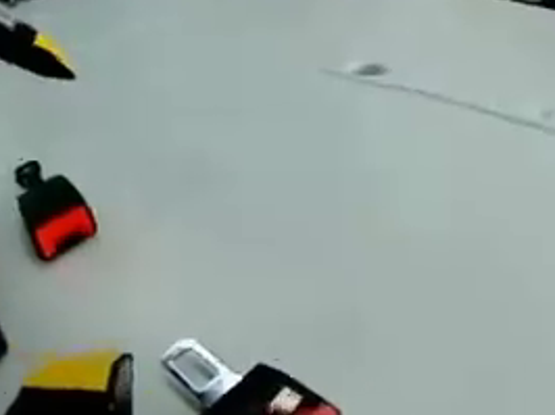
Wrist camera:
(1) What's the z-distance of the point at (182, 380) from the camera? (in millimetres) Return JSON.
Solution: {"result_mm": 209}
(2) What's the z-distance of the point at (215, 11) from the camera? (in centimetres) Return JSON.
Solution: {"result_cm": 82.7}
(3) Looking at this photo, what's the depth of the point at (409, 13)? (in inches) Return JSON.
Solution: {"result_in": 28.6}
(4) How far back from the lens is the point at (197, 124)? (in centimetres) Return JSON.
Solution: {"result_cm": 42.9}
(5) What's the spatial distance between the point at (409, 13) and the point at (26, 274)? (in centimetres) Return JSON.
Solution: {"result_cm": 73.8}
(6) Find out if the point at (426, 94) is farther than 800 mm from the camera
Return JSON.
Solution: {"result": false}
